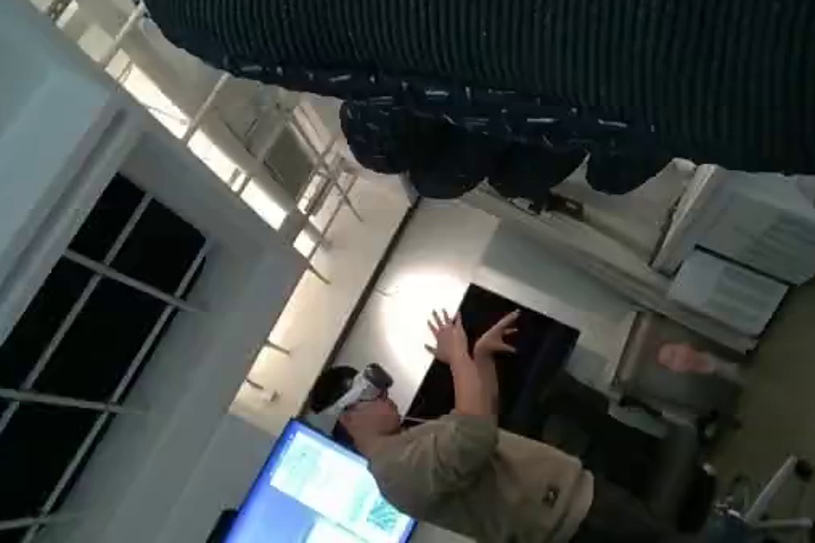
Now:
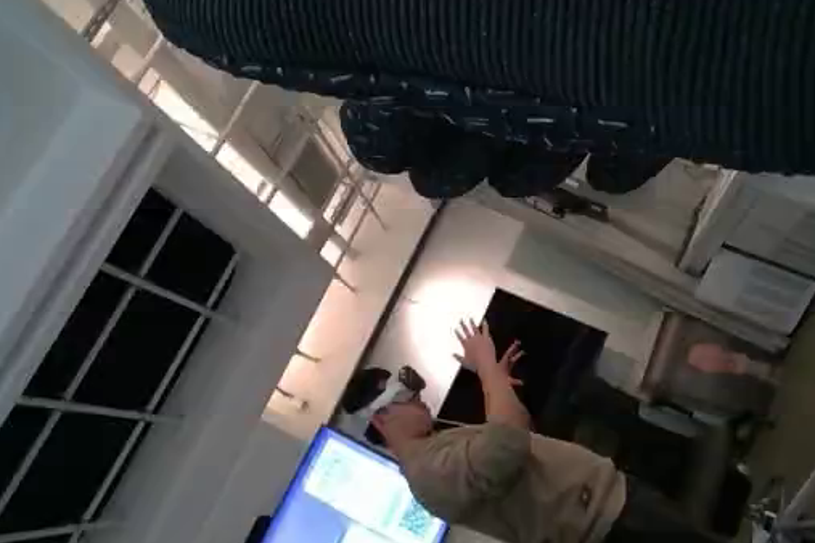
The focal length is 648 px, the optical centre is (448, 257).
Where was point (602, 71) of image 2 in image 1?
on the gripper
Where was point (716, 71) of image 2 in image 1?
on the gripper
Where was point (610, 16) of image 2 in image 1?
on the gripper
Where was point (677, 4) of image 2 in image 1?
on the gripper
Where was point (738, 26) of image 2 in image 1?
on the gripper
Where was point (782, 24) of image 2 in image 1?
on the gripper
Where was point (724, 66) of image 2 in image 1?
on the gripper
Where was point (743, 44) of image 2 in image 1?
on the gripper
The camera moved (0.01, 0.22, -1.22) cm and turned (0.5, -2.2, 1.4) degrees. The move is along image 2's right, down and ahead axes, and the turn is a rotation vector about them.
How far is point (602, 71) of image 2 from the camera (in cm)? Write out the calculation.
Same point in image 1: it moves with the camera, so can't triangulate
Depth ≈ 6.9 cm
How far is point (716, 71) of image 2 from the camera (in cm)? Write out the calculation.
Same point in image 1: it moves with the camera, so can't triangulate
Depth ≈ 6.4 cm
